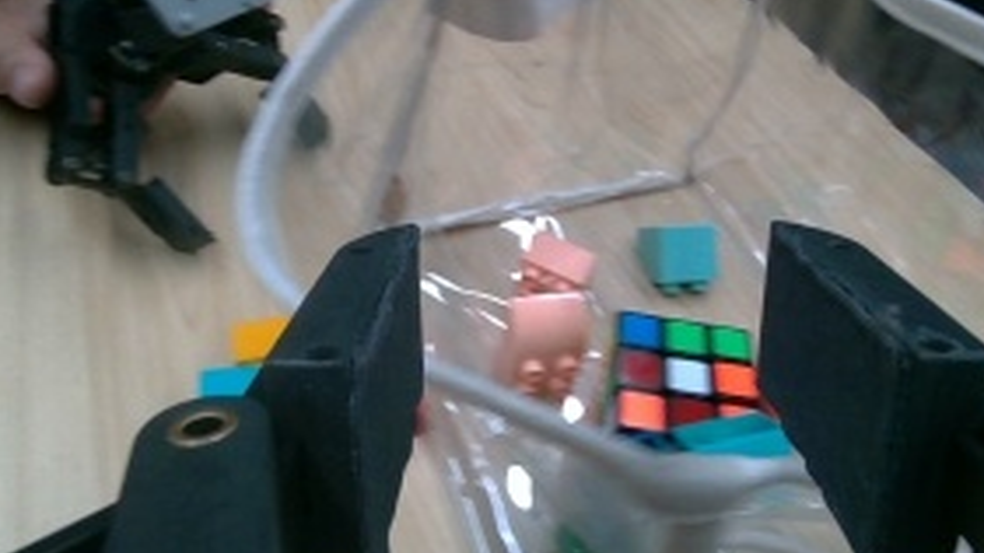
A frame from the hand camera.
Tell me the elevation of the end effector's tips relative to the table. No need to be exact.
21 cm

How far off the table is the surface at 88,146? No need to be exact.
6 cm

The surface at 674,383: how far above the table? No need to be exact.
6 cm

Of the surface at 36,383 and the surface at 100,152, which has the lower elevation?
The surface at 36,383

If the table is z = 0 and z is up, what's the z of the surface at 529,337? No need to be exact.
4 cm

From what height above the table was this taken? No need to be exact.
29 cm

